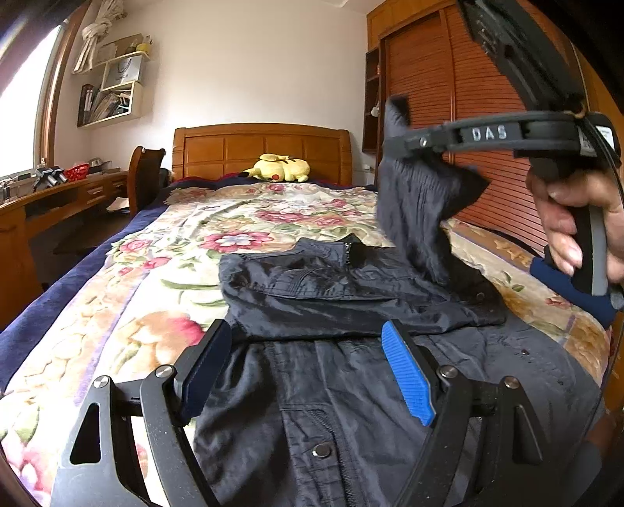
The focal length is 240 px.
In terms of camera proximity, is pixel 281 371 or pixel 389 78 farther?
pixel 389 78

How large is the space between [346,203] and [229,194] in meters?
0.644

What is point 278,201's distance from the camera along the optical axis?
3.919 ft

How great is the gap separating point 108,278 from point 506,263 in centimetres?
102.0

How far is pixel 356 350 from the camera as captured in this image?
268 millimetres

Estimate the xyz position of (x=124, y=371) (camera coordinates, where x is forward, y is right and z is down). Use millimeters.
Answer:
(205, -215, 126)

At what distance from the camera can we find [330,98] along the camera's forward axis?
1.667m

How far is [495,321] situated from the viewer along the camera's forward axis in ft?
0.970

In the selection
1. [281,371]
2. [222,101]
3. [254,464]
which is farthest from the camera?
[222,101]

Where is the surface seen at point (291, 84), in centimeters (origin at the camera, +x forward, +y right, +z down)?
(153.4, -11.4, -142.6)

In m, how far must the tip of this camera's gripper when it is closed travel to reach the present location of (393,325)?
0.048

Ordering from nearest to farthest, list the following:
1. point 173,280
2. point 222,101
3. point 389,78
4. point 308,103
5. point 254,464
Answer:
1. point 254,464
2. point 173,280
3. point 389,78
4. point 222,101
5. point 308,103

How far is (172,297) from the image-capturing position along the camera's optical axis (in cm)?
36.1

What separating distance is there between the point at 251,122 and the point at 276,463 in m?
1.943

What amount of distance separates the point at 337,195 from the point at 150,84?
1.710 metres

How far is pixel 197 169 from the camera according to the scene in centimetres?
150.9

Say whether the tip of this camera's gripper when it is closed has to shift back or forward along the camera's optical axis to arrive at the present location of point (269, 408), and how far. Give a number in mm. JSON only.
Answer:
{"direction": "forward", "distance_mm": 64}

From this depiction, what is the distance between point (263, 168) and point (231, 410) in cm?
150.4

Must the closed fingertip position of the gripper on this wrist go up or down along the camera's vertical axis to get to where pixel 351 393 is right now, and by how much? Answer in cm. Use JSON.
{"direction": "down", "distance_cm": 9.1}

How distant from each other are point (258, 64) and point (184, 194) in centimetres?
121.4

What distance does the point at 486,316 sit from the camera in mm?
302

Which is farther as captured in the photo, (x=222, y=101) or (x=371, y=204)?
(x=222, y=101)

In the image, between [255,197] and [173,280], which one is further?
[255,197]

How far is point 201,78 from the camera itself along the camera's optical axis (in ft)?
4.294

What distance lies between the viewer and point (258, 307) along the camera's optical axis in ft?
1.051

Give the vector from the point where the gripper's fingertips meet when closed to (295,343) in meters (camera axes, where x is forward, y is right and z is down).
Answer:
(0.148, -0.012, 0.060)

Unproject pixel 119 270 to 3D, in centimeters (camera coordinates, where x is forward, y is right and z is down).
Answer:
(43.1, -42.4, 1.4)
